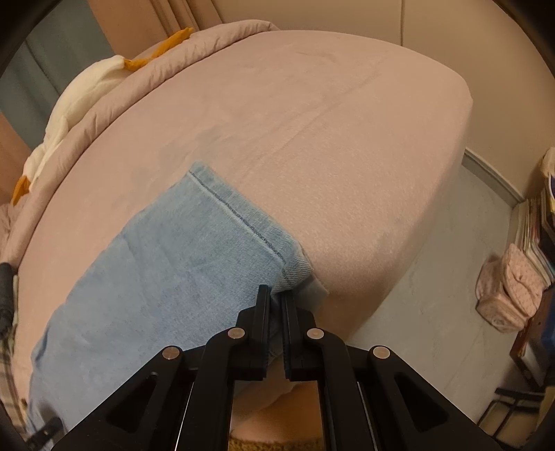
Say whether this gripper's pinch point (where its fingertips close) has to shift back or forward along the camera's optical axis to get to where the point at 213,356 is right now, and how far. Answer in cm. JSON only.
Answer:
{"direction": "back", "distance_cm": 6.6}

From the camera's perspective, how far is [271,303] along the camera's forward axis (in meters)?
0.107

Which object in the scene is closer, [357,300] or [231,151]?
[357,300]

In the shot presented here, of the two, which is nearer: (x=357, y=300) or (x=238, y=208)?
(x=357, y=300)

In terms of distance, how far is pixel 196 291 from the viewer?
0.396 ft

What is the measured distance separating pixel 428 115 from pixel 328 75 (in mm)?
137

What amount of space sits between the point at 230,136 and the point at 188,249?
0.119 meters

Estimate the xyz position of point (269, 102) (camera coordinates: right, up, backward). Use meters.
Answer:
(-0.009, 0.149, -0.203)

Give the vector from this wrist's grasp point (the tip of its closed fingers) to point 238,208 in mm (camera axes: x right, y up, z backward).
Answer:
(-27, 56, -12)

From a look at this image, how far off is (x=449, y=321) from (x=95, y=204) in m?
0.700

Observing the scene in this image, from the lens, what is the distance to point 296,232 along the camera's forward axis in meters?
0.130

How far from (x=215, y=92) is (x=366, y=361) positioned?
13.46 inches

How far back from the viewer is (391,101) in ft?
0.572

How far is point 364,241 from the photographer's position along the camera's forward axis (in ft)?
0.391

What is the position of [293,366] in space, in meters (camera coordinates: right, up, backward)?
(0.006, -0.045, -0.065)

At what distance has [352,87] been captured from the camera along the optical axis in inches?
7.65

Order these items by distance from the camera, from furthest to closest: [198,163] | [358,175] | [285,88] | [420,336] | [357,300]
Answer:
1. [420,336]
2. [285,88]
3. [198,163]
4. [358,175]
5. [357,300]

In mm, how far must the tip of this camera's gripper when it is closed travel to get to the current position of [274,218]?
49

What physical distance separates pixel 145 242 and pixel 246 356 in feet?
0.415

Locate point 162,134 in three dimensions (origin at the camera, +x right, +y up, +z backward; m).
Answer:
(-0.153, 0.137, -0.231)

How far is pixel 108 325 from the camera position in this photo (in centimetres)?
12.0

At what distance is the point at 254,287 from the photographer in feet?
0.379

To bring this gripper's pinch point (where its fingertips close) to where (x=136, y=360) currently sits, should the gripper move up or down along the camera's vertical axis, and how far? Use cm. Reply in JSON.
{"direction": "down", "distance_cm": 4.8}

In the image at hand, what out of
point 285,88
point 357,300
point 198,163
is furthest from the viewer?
point 285,88

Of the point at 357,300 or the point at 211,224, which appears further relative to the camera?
the point at 211,224

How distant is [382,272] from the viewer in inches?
4.50

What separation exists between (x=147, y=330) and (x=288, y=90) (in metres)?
0.271
